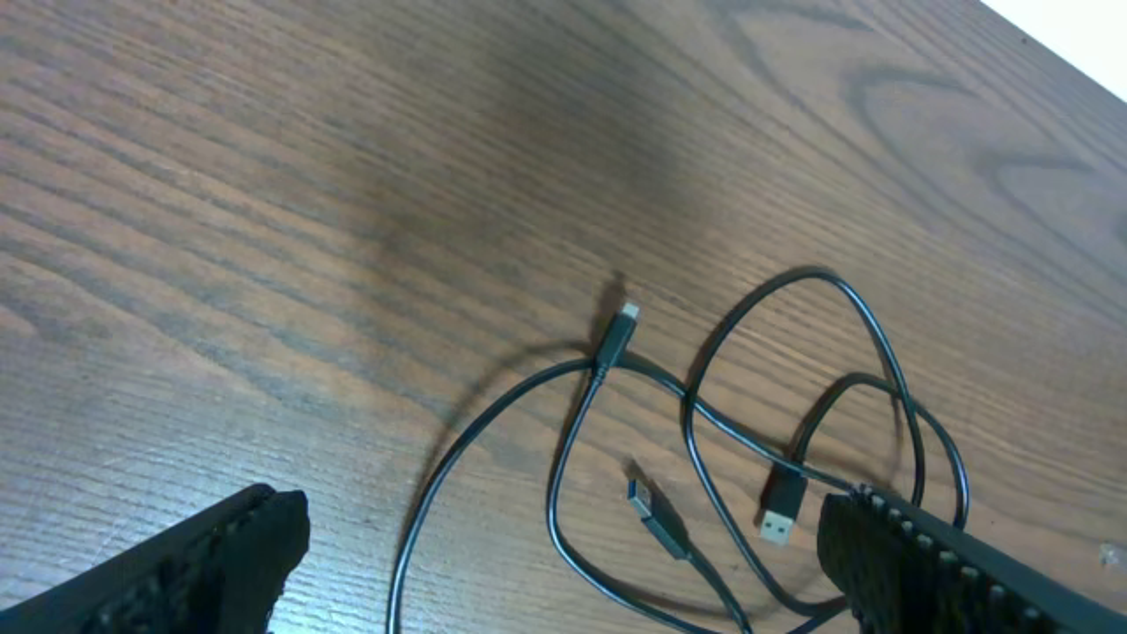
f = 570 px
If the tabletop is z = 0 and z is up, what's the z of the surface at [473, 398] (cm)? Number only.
0.0

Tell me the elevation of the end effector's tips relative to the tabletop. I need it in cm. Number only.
14.3

